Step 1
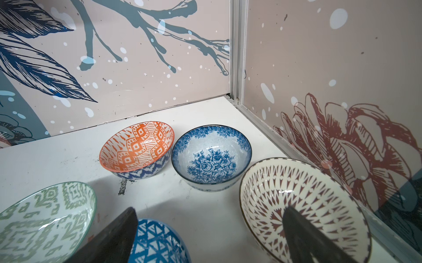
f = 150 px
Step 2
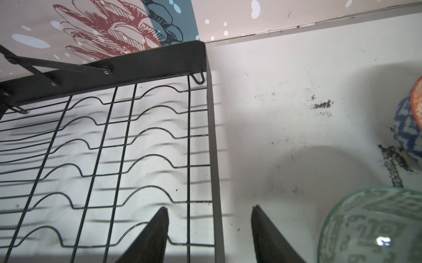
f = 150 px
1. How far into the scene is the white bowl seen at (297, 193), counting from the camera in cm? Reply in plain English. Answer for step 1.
Along the camera's viewing axis, the white bowl seen at (297, 193) is 19.2 centimetres out.
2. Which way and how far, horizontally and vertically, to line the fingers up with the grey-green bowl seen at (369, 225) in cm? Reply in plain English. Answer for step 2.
In its own frame, the gripper should go toward the grey-green bowl seen at (369, 225) by 15.2 centimetres right and 5.1 centimetres down.
